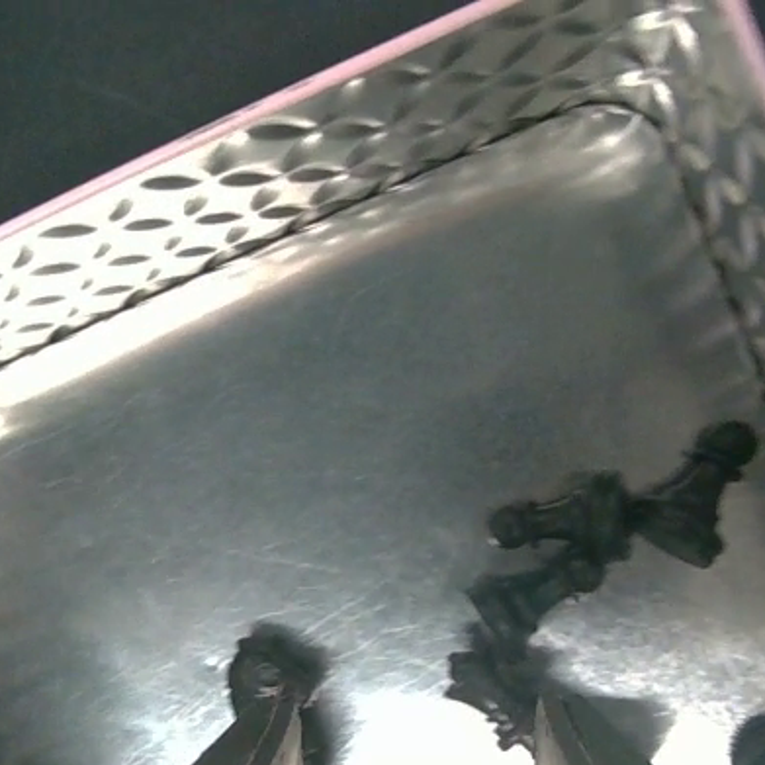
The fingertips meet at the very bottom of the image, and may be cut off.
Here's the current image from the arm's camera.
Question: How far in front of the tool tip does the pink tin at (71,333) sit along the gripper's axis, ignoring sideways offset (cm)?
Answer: 8 cm or so.

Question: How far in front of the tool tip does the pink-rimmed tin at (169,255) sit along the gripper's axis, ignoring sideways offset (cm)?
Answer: 6 cm or so.

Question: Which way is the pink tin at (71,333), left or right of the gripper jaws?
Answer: I'd say left.

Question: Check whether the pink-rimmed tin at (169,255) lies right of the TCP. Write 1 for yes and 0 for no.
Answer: 0

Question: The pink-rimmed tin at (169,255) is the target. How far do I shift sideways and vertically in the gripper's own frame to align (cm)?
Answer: Move 4 cm left and 5 cm up.

